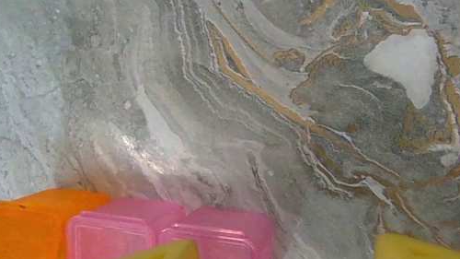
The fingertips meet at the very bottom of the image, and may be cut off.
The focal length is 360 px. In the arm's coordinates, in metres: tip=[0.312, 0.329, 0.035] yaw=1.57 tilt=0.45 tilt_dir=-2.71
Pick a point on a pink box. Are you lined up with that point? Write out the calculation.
Pink box: pixel (125, 227)
Where the gripper would land: (298, 228)
Gap right in the image ≈ -0.044 m
Gap up in the image ≈ 0.006 m
Image right, in the arm's axes = (cos(yaw), sin(yaw)) = (cos(1.57), sin(1.57)) = (0.001, 1.000)
Image up, in the arm's axes = (-sin(yaw), cos(yaw)) = (-1.000, 0.001)
Move = gap right × image right + gap up × image up = -0.044 × (0.001, 1.000) + 0.006 × (-1.000, 0.001) = (-0.006, -0.044) m
New position = tip + move = (0.312, 0.329) + (-0.006, -0.044) = (0.306, 0.285) m
Distance to move = √((-0.006)² + (-0.044)²) = 0.044 m
Lined up (within 0.02 m)? 0.044 ≥ 0.02, so no
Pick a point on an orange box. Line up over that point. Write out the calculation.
Orange box: pixel (27, 225)
Where the gripper would land: (298, 228)
Gap right in the image ≈ -0.074 m
Gap up in the image ≈ 0.006 m
Image right, in the arm's axes = (cos(yaw), sin(yaw)) = (cos(1.57), sin(1.57)) = (0.001, 1.000)
Image up, in the arm's axes = (-sin(yaw), cos(yaw)) = (-1.000, 0.001)
Move = gap right × image right + gap up × image up = -0.074 × (0.001, 1.000) + 0.006 × (-1.000, 0.001) = (-0.006, -0.074) m
New position = tip + move = (0.312, 0.329) + (-0.006, -0.074) = (0.306, 0.255) m
Distance to move = √((-0.006)² + (-0.074)²) = 0.074 m
Lined up before the move (within 0.02 m)? 0.074 ≥ 0.02, so no
